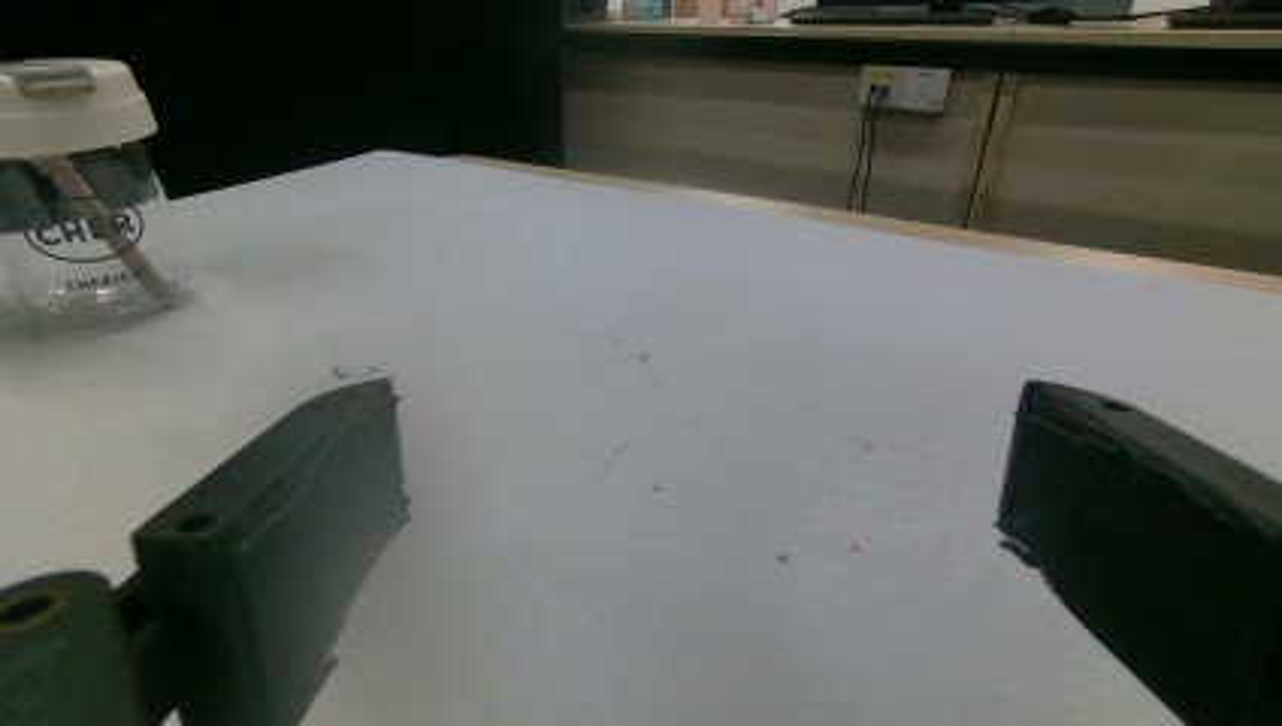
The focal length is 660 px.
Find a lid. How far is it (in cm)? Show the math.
Pixel: (74, 101)
Endpoints: (78, 58), (78, 149)
Size in the image = 149 - 58 = 91 px
Physical size ≈ 4.0 cm
Distance = focal length * physical size / size in the image = 660 * 4.0 / 91 = 29.0 cm
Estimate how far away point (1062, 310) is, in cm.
32.6
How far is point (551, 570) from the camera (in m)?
0.184
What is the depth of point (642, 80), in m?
1.576
